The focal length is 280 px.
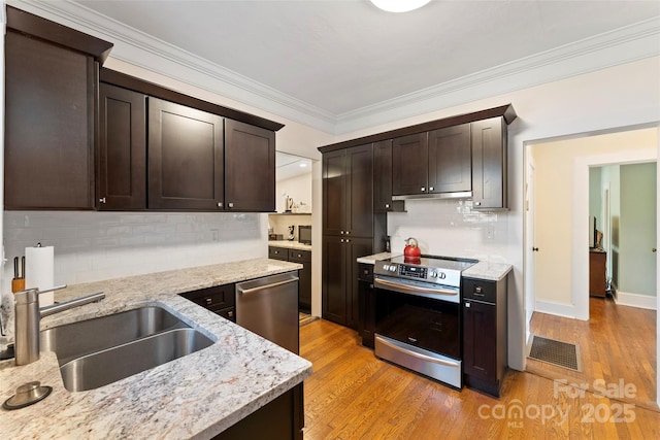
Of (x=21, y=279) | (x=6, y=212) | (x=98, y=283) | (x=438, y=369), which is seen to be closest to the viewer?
(x=21, y=279)

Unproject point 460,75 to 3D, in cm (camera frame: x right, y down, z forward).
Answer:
(127, -140, 273)

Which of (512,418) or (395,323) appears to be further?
(395,323)

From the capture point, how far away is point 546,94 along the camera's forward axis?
242 centimetres

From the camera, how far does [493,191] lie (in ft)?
7.89

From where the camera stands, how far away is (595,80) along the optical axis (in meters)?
2.22

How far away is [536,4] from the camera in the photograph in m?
1.81

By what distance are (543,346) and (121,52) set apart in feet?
15.4

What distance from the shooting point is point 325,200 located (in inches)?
144

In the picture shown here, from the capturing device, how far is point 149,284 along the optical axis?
76.1 inches

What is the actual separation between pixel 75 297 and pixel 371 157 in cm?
276

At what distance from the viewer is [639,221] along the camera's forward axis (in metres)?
4.10

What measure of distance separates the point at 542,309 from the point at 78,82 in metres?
5.32

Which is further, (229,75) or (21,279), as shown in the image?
(229,75)

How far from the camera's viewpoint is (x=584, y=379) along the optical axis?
2.35 metres

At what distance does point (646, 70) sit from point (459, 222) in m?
1.71

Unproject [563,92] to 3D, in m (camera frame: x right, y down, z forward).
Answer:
(1.95, -1.07, 2.34)

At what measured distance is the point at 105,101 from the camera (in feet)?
5.94

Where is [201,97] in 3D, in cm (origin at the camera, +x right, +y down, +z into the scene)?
(-119, -113, 260)

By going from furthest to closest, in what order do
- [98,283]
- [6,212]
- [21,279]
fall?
[98,283]
[6,212]
[21,279]

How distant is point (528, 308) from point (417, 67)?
2.99 m

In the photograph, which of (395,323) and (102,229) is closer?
(102,229)

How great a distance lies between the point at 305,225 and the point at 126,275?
122 inches
